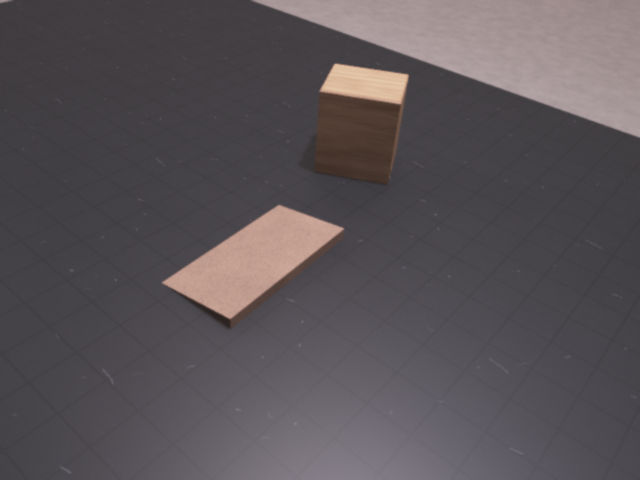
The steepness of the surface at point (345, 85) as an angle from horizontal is 0°.
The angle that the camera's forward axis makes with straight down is 51°.
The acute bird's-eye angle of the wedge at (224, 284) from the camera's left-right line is 53°.
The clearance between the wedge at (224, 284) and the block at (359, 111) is 60mm.
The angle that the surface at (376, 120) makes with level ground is 90°.
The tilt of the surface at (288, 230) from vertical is 82°.
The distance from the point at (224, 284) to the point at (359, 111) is 185mm.
